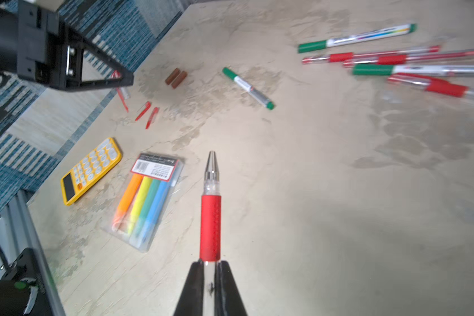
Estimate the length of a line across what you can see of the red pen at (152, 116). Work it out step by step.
Real size ≈ 5.1 cm
Opposite edges: (146, 129), (157, 107)
Size in the image = √((157 − 146)² + (129 − 107)²) = 25 px
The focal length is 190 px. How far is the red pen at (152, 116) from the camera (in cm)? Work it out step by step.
Distance from the camera = focal length × real size ÷ size in the image = 190 × 5.1 ÷ 25 = 38.8 cm
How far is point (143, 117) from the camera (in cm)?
42.6
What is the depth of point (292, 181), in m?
0.23
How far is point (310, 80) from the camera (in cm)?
28.9
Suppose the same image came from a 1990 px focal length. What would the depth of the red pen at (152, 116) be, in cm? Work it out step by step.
Distance from the camera = focal length × real size ÷ size in the image = 1990 × 5.1 ÷ 25 = 406.0 cm
